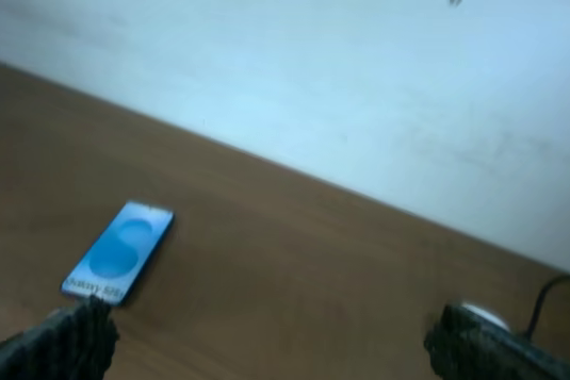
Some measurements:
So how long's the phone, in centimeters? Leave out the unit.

15.2

